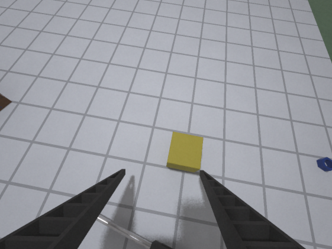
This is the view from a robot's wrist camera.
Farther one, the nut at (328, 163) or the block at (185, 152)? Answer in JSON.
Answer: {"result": "nut"}
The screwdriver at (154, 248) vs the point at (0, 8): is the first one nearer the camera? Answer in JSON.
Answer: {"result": true}
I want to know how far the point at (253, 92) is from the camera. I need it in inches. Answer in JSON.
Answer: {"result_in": 9.8}
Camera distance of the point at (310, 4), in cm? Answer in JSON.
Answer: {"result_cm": 155.9}
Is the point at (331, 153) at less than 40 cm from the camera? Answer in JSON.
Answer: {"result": true}
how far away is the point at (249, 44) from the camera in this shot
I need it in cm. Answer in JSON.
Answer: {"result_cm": 29.6}
